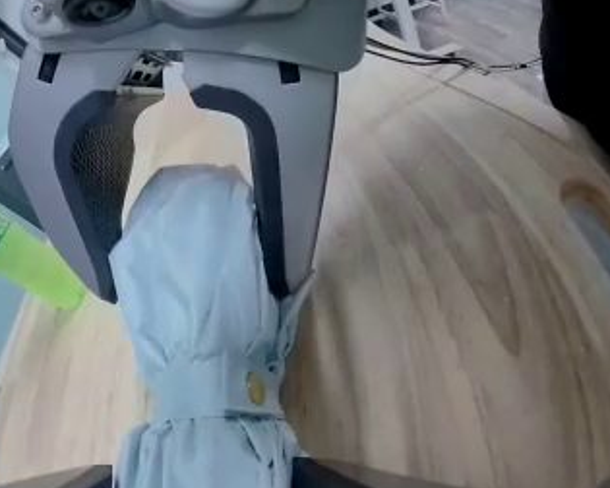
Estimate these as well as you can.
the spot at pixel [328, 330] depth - 16.2 cm
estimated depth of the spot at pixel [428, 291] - 15.8 cm
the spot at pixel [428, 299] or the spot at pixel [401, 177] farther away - the spot at pixel [401, 177]
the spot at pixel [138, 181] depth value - 39.0 cm
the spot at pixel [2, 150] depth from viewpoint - 74.5 cm
